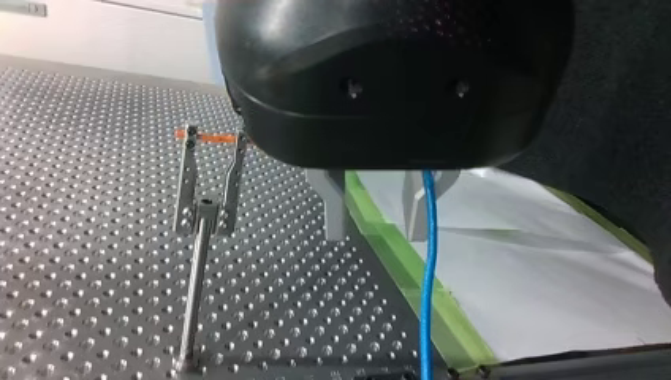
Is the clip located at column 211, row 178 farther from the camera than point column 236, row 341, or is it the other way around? The clip located at column 211, row 178, it's more distant.
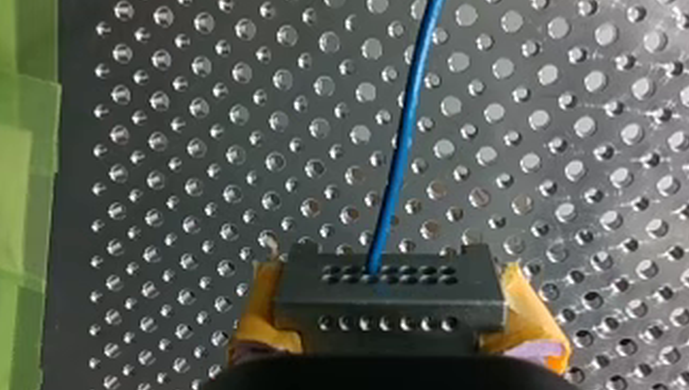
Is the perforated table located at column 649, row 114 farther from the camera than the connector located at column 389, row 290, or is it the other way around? The perforated table, it's more distant.
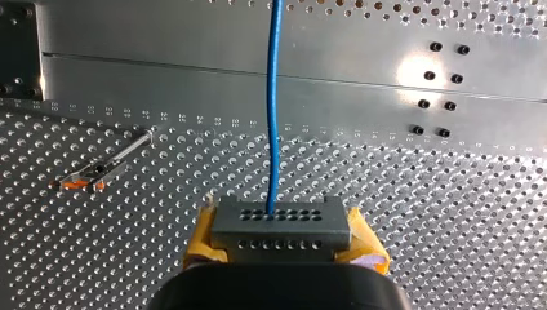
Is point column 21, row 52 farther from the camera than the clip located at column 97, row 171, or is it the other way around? Point column 21, row 52, it's more distant.
